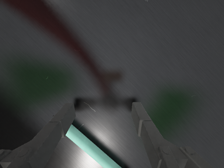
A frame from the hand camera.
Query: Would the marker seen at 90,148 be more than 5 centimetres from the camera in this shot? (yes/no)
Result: yes
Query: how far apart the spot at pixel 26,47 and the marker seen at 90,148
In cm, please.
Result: 16.1 centimetres
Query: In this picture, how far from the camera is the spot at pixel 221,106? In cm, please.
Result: 12.4 centimetres
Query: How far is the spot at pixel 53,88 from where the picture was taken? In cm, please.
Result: 12.5 centimetres
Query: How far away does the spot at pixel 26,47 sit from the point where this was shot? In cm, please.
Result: 12.0 centimetres
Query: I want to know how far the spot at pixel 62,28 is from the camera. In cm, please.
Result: 11.8 centimetres
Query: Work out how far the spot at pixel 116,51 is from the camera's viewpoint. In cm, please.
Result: 11.9 centimetres
